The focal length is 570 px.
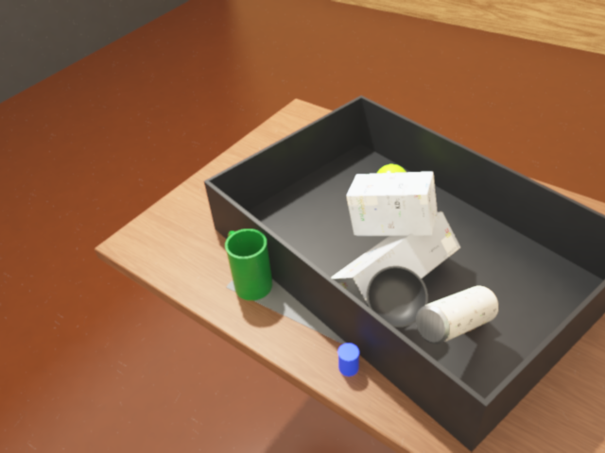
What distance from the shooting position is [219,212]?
1.04m

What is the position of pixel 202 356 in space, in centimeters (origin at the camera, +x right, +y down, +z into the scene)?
(-35.4, 46.0, 201.0)

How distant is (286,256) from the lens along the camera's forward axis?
2.958 feet

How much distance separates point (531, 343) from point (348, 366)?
28.3cm

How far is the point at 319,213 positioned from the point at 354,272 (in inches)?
10.04

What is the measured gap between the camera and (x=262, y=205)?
114.0 cm

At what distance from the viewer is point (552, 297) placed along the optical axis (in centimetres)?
93.1

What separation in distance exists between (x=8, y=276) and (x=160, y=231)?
1.58 meters

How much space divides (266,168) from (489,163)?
410 millimetres

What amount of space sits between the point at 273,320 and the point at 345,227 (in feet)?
0.81

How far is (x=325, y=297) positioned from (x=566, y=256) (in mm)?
436

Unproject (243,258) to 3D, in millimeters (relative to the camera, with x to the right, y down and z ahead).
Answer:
(-93, 50, 893)

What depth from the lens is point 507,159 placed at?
2.71 m

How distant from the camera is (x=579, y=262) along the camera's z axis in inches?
38.20

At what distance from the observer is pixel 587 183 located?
2557mm

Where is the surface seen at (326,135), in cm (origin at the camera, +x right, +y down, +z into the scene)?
(4.9, -18.8, 117.8)

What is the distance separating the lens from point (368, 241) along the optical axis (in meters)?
1.05

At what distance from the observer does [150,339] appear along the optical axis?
2.08 meters
